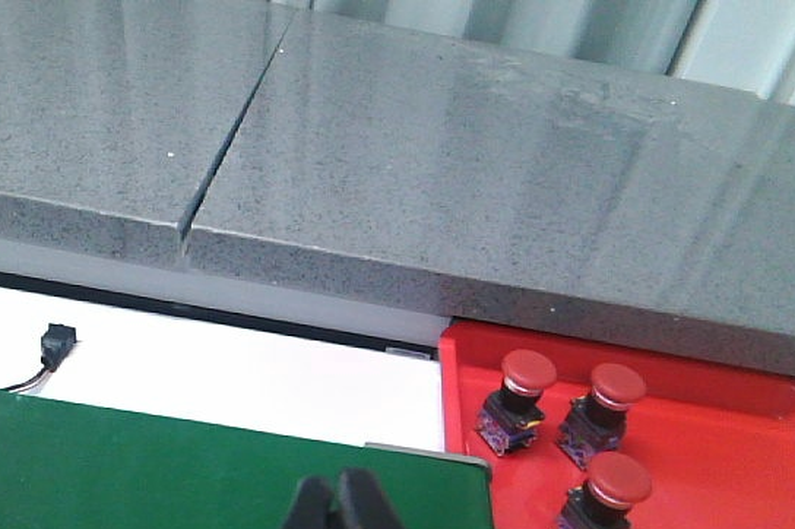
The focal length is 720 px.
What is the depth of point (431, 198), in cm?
63.5
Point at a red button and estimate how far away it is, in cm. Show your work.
Location: (528, 368)
Opposite edges: (503, 372), (556, 372)
Apparent size = 556 - 503 = 53 px
Actual size ~ 3.6 cm
Depth = focal length * actual size / apparent size = 720 * 3.6 / 53 = 48.9 cm
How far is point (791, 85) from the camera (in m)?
1.04
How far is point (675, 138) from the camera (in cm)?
84.3
